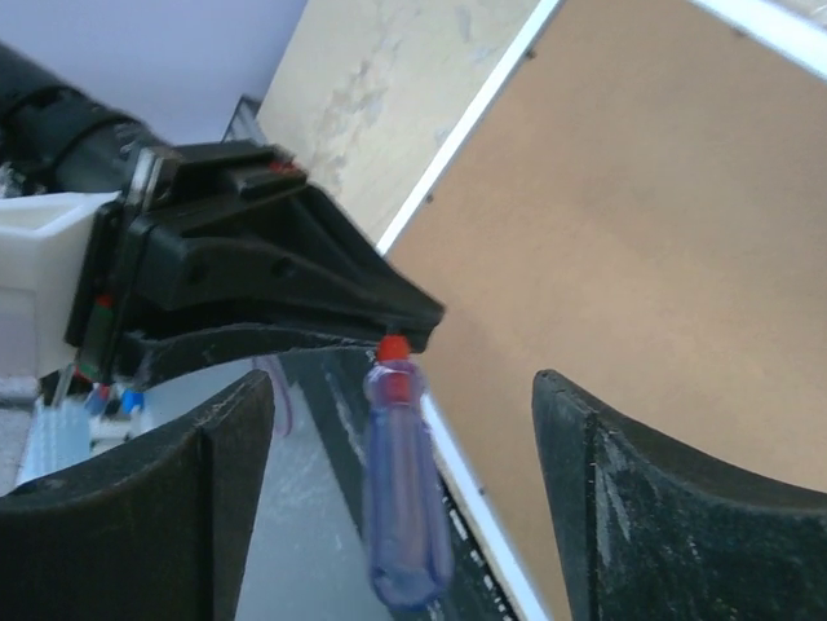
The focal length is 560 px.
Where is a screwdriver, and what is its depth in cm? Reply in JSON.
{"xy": [408, 544], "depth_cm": 13.1}
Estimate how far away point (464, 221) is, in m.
0.440
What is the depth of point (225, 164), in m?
0.197
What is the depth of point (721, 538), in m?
0.060
